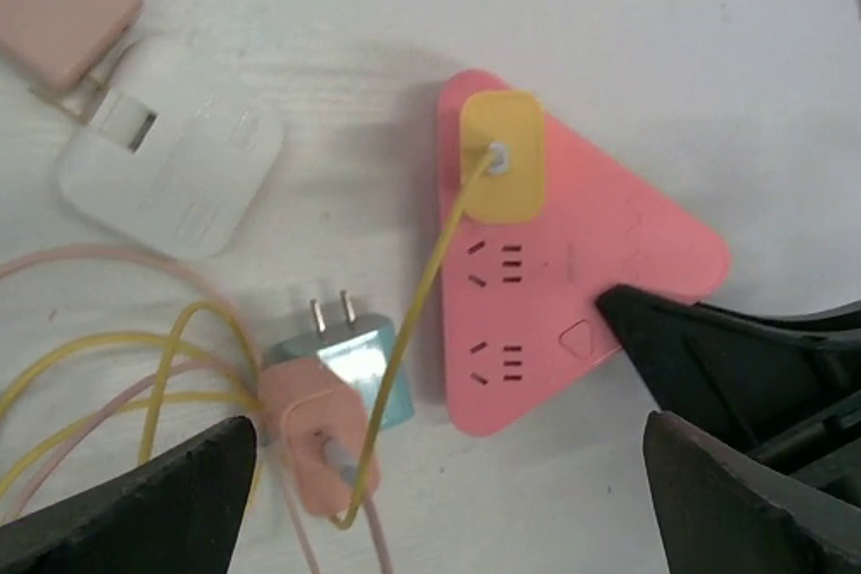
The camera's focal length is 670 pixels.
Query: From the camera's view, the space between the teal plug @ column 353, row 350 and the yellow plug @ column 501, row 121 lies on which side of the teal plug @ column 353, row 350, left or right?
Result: right
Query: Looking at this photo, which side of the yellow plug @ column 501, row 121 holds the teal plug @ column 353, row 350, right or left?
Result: left
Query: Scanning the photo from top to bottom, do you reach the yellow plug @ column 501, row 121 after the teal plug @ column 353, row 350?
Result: no
